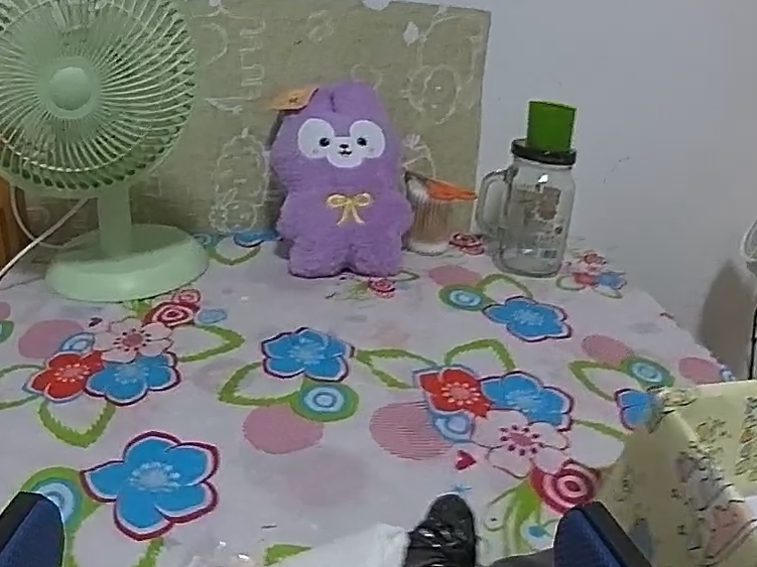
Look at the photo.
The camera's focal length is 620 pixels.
The mint-green plastic desk fan @ column 74, row 63 doesn't move. Which way, right or left, does the green cap @ column 549, row 131 need to travel in the image to reach it?
left
With the mint-green plastic desk fan @ column 74, row 63 as reference, answer right or left: where is the fluffy purple plush toy @ column 337, row 154 in the image?
right
Which direction in the image, down or up, should the fluffy purple plush toy @ column 337, row 154 be moved toward the mint-green plastic desk fan @ column 74, row 63?
up
Would the gripper, opening to 2.5 inches, be too small for the fluffy purple plush toy @ column 337, row 154?
yes
